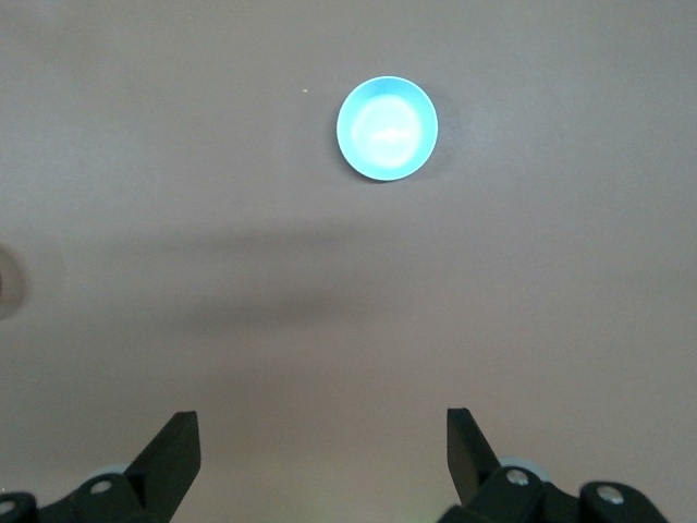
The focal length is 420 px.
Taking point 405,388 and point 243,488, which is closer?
point 405,388

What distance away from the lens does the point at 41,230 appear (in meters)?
0.589

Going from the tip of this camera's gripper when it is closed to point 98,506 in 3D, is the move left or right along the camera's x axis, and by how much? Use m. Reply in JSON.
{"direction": "left", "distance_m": 0.048}

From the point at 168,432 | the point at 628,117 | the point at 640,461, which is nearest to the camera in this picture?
the point at 168,432

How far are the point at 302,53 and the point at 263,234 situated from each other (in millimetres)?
237

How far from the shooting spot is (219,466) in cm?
64.2

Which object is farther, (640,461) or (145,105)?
(640,461)

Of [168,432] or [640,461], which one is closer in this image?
[168,432]

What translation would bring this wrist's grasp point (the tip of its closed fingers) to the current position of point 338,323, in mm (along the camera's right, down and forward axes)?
(-8, 24, 429)

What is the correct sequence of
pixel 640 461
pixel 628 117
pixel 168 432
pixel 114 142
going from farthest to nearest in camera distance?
pixel 640 461, pixel 114 142, pixel 628 117, pixel 168 432

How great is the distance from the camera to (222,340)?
1.981 ft

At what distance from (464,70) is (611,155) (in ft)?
0.709

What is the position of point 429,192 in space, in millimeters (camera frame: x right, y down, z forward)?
(103, -93, 554)

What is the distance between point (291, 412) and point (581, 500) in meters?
0.564

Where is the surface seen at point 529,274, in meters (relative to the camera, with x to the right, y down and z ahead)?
(0.241, 0.015, 0.568)

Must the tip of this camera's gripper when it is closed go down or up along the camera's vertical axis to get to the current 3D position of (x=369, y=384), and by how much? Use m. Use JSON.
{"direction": "down", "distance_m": 0.114}

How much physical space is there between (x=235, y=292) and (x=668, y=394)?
0.627 m

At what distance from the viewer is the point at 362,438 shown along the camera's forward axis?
0.622 m

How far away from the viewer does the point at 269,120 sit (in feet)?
1.792

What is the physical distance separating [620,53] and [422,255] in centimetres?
34.2

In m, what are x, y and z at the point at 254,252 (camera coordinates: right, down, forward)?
(-0.133, -0.015, 0.581)

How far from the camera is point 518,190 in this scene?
1.799 ft

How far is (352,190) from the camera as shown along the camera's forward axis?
0.559 m

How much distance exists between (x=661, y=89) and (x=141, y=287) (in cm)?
72.7

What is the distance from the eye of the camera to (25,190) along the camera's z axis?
1.903ft

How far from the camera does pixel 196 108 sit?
0.547 metres

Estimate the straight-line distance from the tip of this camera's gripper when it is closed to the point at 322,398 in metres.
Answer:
0.470
